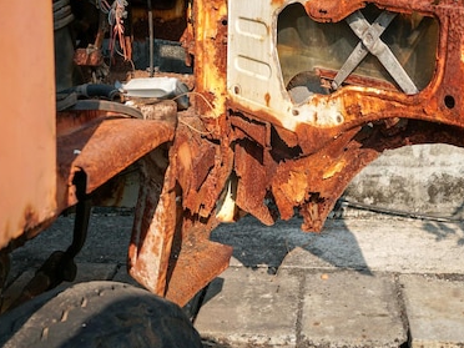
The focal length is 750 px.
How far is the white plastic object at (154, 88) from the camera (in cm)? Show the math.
Opposite edges: (120, 88), (186, 86)
True span: about 27.6 cm
Span in pixels = sqrt((186 - 120)^2 + (88 - 86)^2) = 66 px
Distance from the camera = focal length * true span / span in pixels = 750 * 27.6 / 66 = 313.6 cm
